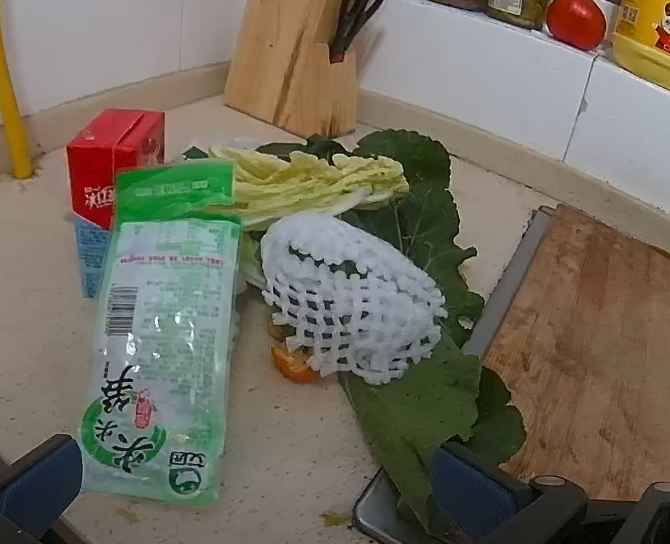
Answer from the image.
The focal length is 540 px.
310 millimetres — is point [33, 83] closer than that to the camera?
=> no
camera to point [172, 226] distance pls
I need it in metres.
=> 0.270 metres
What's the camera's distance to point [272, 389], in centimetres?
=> 28.8 centimetres
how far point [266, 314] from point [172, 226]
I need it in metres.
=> 0.096 metres
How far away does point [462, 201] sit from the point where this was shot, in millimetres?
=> 536 millimetres
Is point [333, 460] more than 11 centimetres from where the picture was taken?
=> yes
